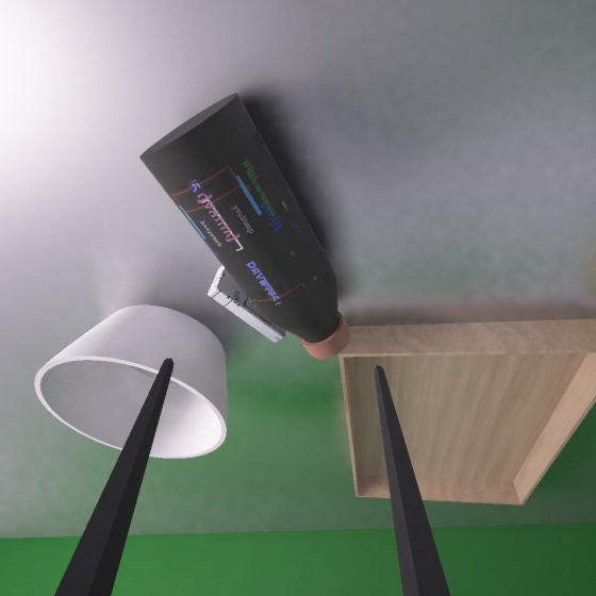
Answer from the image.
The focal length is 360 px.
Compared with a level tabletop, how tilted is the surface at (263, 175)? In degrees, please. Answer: 65
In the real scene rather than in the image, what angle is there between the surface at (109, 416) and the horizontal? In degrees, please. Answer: 76
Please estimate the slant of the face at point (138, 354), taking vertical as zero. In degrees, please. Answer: 12
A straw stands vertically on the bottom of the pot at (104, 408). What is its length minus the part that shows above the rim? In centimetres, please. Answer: 5.7
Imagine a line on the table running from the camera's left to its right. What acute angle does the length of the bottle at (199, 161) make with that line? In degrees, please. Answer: 63
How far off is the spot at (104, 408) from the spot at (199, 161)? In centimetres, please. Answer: 23.8
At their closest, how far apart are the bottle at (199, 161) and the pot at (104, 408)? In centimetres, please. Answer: 6.0
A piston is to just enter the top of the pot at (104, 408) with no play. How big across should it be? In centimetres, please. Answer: 12.1
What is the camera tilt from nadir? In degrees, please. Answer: 42
